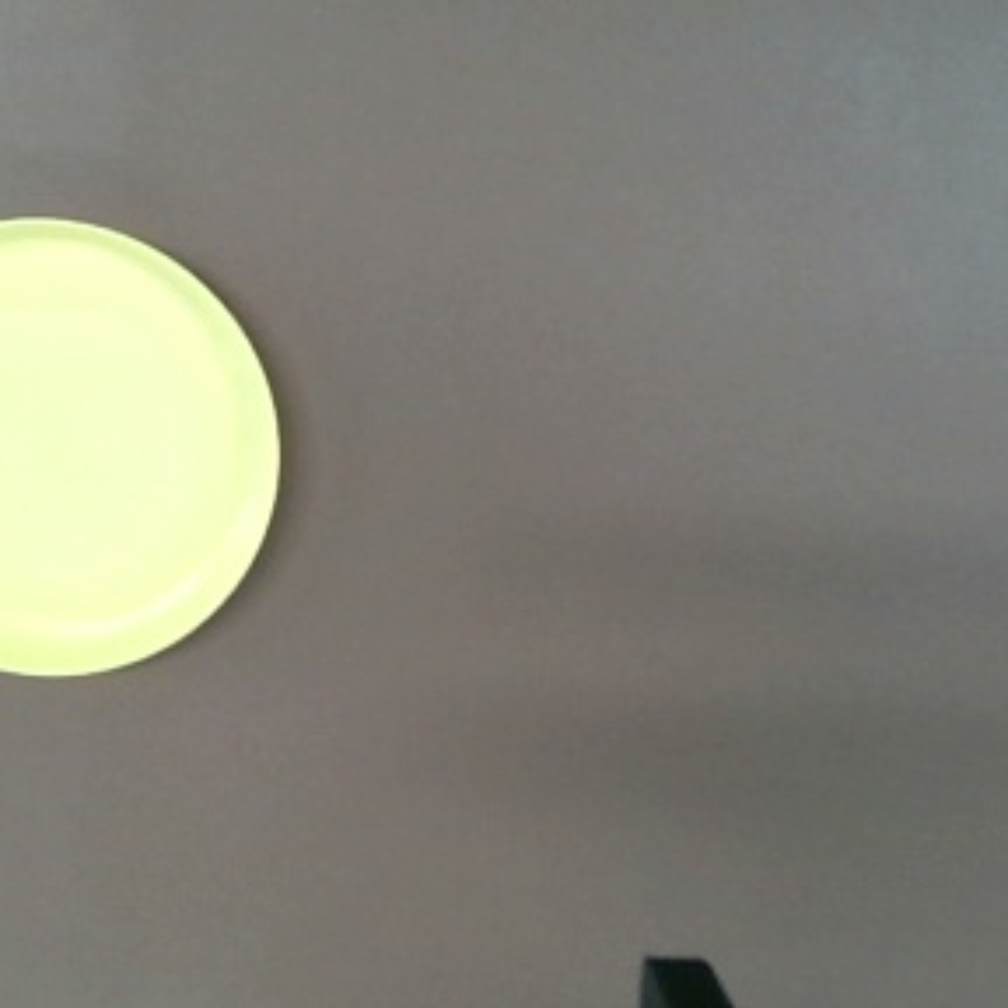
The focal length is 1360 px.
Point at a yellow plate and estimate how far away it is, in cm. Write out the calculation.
Position in the image: (43, 407)
Edges: (45, 222), (45, 673)
Size in the image = 673 - 222 = 451 px
Actual size ≈ 18.3 cm
Distance = focal length * actual size / size in the image = 1360 * 18.3 / 451 = 55.2 cm
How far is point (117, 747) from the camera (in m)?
0.583
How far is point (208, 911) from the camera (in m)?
0.599
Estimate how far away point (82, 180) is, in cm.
53.7
